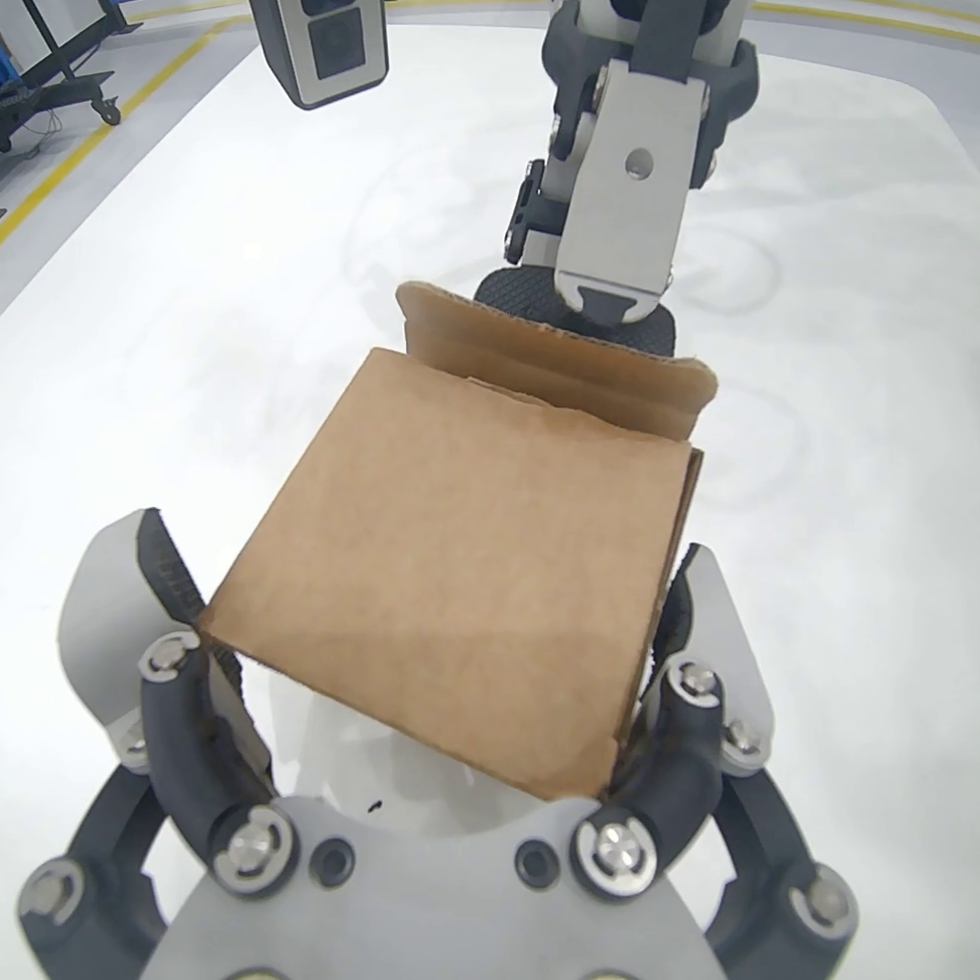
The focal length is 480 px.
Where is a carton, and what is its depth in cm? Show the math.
Position in the image: (472, 571)
Edge pixels: (393, 727), (577, 334)
Size in the image = √((577 − 393)² + (727 − 334)²) = 434 px
Actual size ≈ 8.4 cm
Depth = focal length × actual size / size in the image = 480 × 8.4 / 434 = 9.3 cm
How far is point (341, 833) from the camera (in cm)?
5.9
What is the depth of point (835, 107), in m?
0.332
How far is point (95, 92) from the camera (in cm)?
170.8
